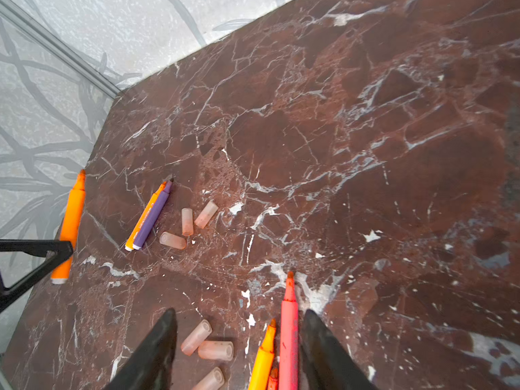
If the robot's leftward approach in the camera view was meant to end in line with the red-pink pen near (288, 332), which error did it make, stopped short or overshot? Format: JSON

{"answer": "overshot"}

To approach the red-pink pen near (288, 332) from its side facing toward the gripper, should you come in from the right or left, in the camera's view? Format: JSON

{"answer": "left"}

